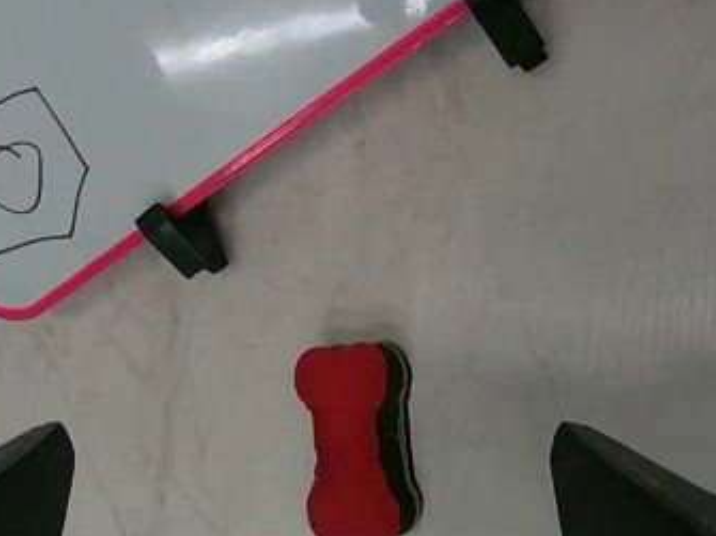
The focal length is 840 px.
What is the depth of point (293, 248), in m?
0.328
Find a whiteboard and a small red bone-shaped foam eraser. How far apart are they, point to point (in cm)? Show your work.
Whiteboard: at (41, 28), depth ≈ 29.5 cm
Small red bone-shaped foam eraser: at (353, 387), depth ≈ 29.3 cm
Offset across the image ≈ 16.9 cm
Depth offset = 29.5 − 29.3 = 0.2 cm
Distance = √(offset across the image² + depth offset²) = √(16.9² + 0.2²) = 16.9 cm
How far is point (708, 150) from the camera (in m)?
0.251
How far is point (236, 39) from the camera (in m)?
0.282
